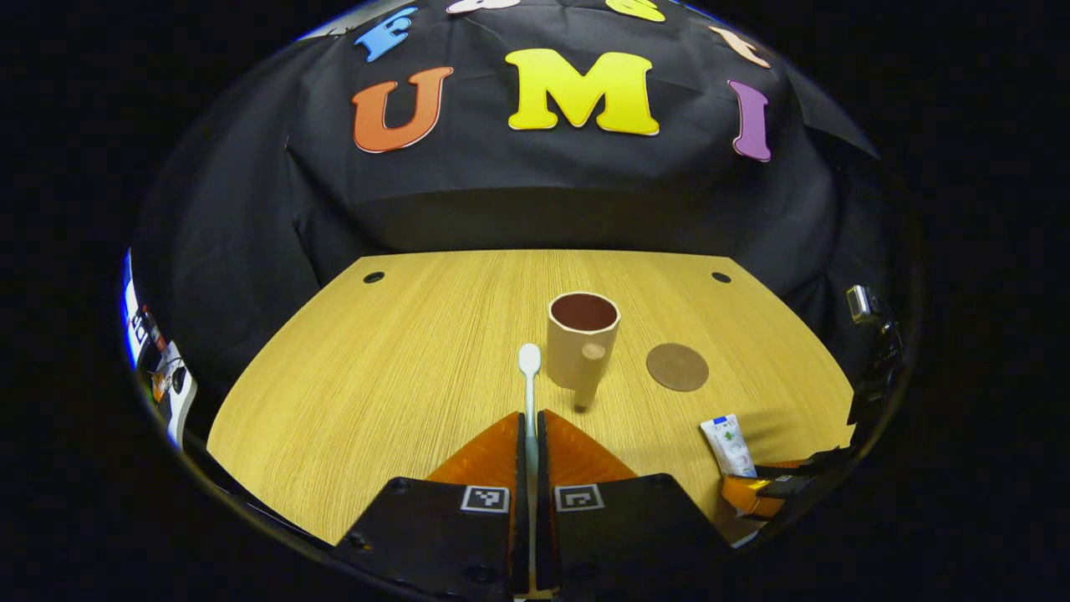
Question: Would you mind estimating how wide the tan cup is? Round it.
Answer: I'd say 0.07 m.

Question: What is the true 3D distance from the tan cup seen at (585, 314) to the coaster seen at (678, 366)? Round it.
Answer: Estimated: 0.15 m.

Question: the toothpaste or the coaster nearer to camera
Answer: The toothpaste is closest.

